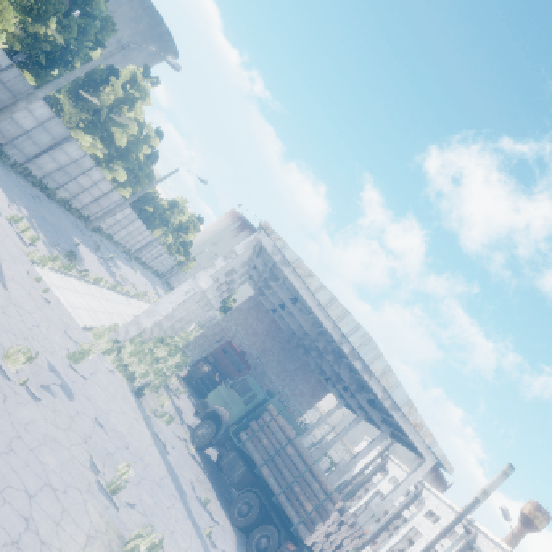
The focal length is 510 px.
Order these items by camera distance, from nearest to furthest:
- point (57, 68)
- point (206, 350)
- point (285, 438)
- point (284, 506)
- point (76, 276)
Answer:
point (284, 506) → point (285, 438) → point (76, 276) → point (57, 68) → point (206, 350)

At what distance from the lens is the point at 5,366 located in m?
11.9

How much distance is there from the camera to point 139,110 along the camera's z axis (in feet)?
141

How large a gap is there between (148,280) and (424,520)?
140 feet

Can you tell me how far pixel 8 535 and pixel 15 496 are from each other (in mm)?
906

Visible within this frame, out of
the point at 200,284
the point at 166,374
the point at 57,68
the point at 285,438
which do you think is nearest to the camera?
the point at 285,438

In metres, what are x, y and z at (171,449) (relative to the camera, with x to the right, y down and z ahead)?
(-3.59, 6.24, 19.33)

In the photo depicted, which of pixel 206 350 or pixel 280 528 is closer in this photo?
pixel 280 528

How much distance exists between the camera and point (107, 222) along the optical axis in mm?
53467

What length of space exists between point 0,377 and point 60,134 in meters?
25.6

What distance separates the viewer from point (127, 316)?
32148mm

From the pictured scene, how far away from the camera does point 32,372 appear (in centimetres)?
1309

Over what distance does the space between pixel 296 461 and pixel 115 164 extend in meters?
37.3

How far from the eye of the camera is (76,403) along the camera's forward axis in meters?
14.2

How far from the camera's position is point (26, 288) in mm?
17575

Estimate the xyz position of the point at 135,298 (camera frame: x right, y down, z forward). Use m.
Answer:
(-10.39, 1.73, 41.71)

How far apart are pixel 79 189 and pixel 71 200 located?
1.54 m

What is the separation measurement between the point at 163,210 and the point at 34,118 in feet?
152

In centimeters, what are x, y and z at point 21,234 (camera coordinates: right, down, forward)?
(-997, -169, 2244)

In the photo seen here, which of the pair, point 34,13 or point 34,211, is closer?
point 34,13

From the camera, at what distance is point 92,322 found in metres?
22.5

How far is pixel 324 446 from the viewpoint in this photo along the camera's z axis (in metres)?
35.6

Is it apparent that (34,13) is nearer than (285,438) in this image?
No
